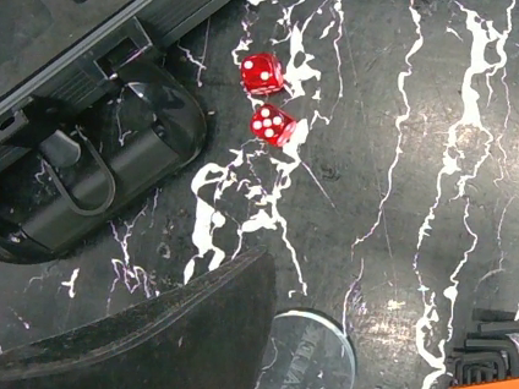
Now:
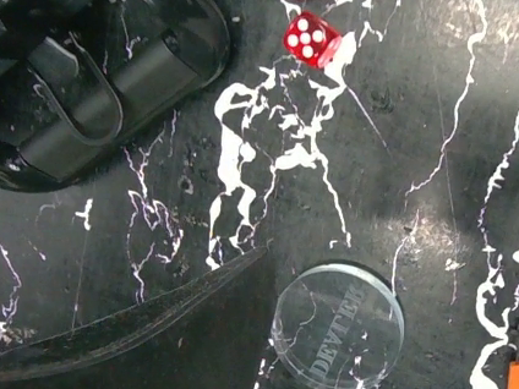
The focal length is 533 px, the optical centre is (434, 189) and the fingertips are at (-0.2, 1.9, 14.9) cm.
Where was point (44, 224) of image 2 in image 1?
[31, 295]
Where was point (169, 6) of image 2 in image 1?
[160, 101]
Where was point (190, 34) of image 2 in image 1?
[174, 125]
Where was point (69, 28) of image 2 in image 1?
[75, 122]
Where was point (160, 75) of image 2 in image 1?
[148, 156]
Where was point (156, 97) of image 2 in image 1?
[143, 175]
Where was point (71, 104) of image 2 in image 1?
[69, 185]
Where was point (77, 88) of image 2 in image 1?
[73, 174]
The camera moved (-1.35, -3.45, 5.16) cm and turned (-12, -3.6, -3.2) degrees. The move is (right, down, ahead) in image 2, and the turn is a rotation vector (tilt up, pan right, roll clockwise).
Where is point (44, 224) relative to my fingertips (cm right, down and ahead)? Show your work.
Same point in image 1: (31, 295)
Lens distortion: small
Without the rotation = (31, 295) rotated by (12, 3.6, 3.2) degrees = (85, 160)
Disparity in y = 160 − 224 = -64 px
Pixels from centre = 160 − 189 = -29 px
Depth = (focal length × move down − pixels from centre × move ahead) / disparity = (533 × (-3.45) − (-29) × 5.16) / (-64) = (-1838.85 − (-149.64)) / (-64) = -1689.21 / (-64) = 26.4 cm
Right of the camera ≈ -19.6 cm
Down from the camera ≈ 1.8 cm
Offset = (right, down, depth) − fingertips = (-19.6, 1.8, 26.4) − (-0.2, 1.9, 14.9) = (-19.4, -0.1, 11.5) cm
Between the fingers? no
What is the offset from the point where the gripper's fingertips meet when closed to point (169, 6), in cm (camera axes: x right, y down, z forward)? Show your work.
Same point in image 1: (160, 101)
Lens distortion: small
Without the rotation = (160, 101) rotated by (12, 3.6, 3.2) degrees = (195, -30)
Disparity in y = -30 − 6 = -36 px
Pixels from centre = -30 − 189 = -219 px
Depth = (focal length × move down − pixels from centre × move ahead) / disparity = (533 × (-3.45) − (-219) × 5.16) / (-36) = (-1838.85 − (-1130.04)) / (-36) = -708.81 / (-36) = 19.7 cm
Right of the camera = (x − centre x) × depth / focal length = (169 − 434) × 19.7 / 533 = -9.8 cm
Down from the camera = (y − centre y) × depth / focal length = (6 − 189) × 19.7 / 533 = -6.8 cm
Offset = (right, down, depth) − fingertips = (-9.8, -6.8, 19.7) − (-0.2, 1.9, 14.9) = (-9.6, -8.7, 4.8) cm
Between the fingers? no
